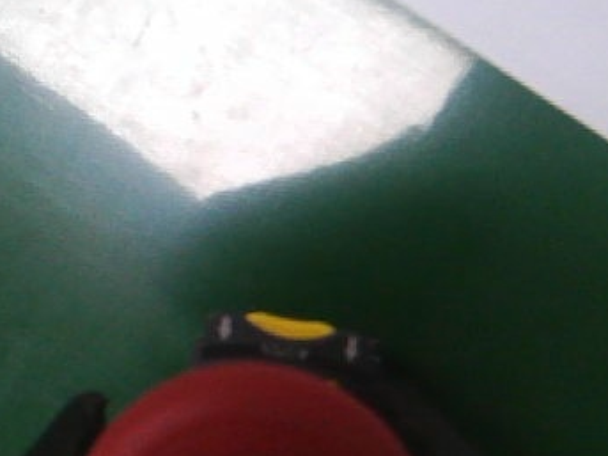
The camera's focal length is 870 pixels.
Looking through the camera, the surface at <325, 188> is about 0.16 m away.
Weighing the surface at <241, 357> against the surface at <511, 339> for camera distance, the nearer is the surface at <241, 357>.
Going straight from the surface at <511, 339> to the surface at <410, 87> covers 0.05 m.
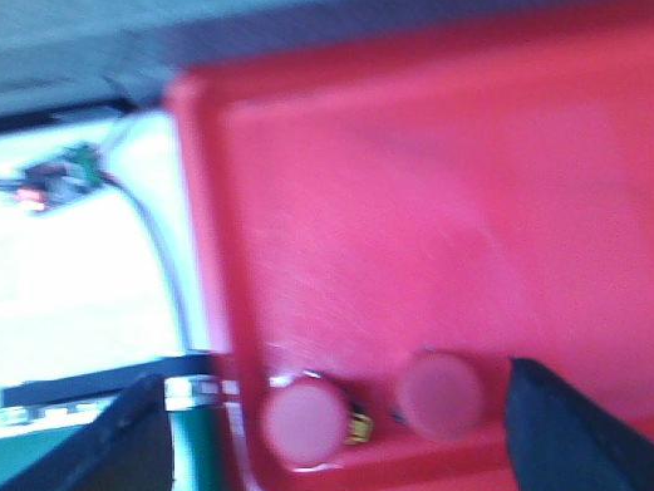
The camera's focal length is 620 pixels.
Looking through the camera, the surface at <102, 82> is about 0.37 m away.
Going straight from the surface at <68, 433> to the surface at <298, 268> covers 0.14 m.
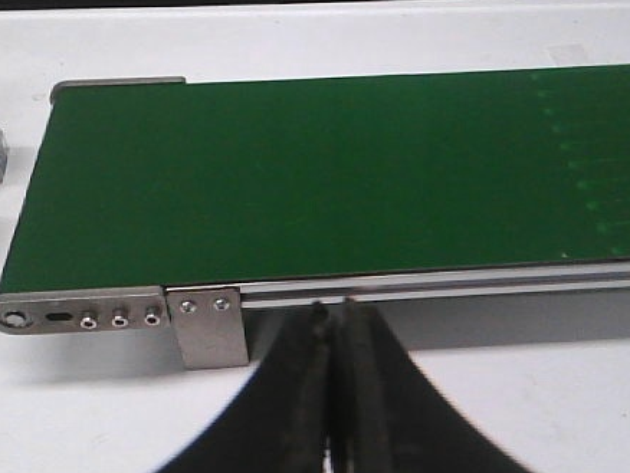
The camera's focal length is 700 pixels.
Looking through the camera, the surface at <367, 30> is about 0.57 m away.
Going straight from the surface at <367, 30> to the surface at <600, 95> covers 0.22 m.
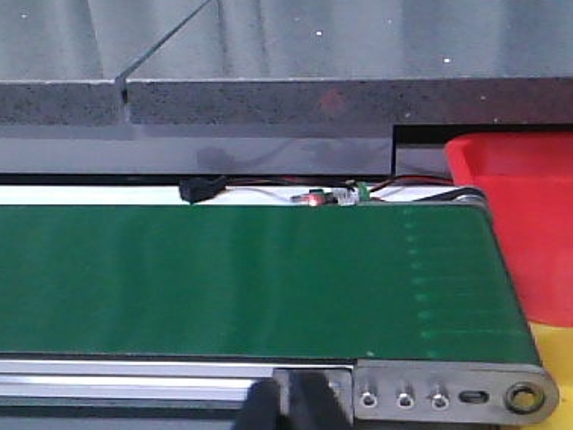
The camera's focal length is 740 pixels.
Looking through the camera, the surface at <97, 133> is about 0.64 m away.
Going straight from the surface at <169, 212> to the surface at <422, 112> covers 0.25 m.
